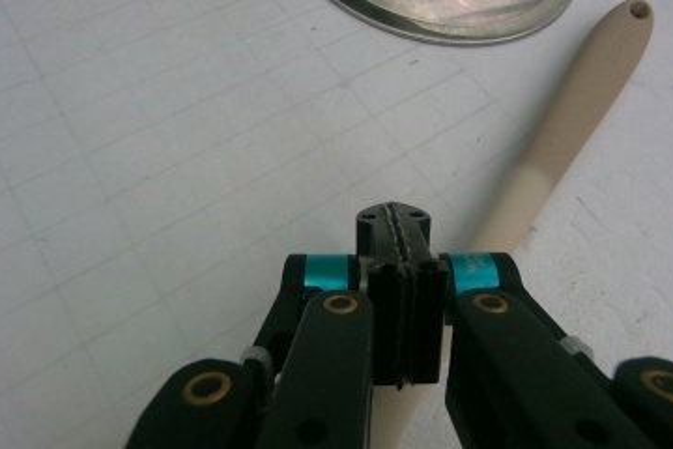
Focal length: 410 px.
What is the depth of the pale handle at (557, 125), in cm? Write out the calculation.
True span ≈ 1.8 cm
Opposite edges: (543, 117), (584, 142)
Span in pixels = √((584 − 543)² + (142 − 117)²) = 48 px
Depth = focal length × true span / span in pixels = 410 × 1.8 / 48 = 15.4 cm
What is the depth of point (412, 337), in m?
0.076
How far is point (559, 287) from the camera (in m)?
0.137
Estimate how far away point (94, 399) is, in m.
0.108
